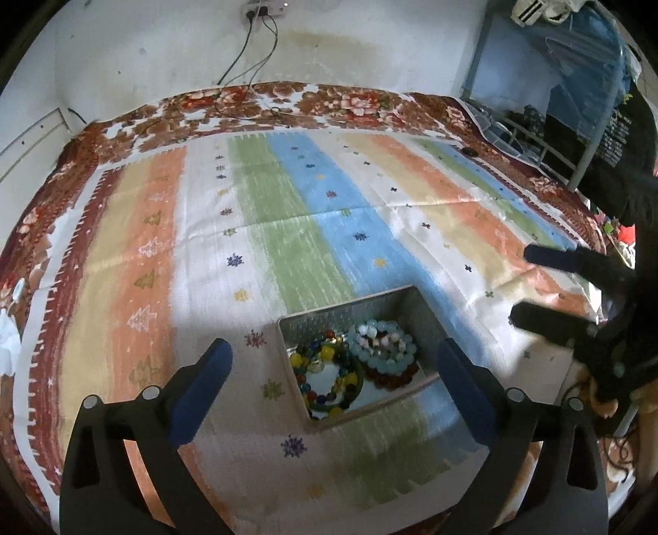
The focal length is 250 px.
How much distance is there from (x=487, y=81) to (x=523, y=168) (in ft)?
2.47

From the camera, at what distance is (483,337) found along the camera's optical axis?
28.3cm

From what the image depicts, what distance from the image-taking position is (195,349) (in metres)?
0.22

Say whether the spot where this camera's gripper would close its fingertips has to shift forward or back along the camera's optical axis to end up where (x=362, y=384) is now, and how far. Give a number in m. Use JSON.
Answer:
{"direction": "forward", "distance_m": 0.102}

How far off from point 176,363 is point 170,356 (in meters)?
0.01

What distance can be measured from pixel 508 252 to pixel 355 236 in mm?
325

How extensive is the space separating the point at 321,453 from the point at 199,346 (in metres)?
0.16

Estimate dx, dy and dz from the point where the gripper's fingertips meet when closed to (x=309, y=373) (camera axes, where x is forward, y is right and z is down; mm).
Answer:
(104, -24, 66)

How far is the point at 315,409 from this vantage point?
211mm

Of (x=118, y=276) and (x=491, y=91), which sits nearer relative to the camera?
(x=118, y=276)

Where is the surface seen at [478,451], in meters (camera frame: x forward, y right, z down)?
(0.191, 0.160, 0.198)

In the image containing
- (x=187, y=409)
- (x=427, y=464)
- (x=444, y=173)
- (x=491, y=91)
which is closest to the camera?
(x=187, y=409)

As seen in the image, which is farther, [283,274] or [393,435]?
[283,274]

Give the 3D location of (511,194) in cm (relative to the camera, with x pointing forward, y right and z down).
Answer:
(65.7, 58.9, -25.8)

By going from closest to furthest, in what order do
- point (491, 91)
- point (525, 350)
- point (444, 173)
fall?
1. point (525, 350)
2. point (444, 173)
3. point (491, 91)

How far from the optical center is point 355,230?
39.3 cm

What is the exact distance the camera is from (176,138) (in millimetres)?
568

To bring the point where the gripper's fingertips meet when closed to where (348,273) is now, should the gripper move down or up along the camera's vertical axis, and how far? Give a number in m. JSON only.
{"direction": "up", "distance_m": 0.033}

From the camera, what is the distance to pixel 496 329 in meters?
0.29

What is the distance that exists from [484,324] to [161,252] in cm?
46.5

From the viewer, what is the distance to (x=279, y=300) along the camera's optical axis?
0.952ft

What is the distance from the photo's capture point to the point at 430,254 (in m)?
0.38

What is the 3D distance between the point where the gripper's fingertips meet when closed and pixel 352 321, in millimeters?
118

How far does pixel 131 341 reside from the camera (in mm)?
208

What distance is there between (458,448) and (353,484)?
0.388 feet

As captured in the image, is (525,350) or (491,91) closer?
(525,350)

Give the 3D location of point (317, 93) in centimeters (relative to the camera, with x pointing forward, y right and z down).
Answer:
(84.1, -6.4, -72.4)
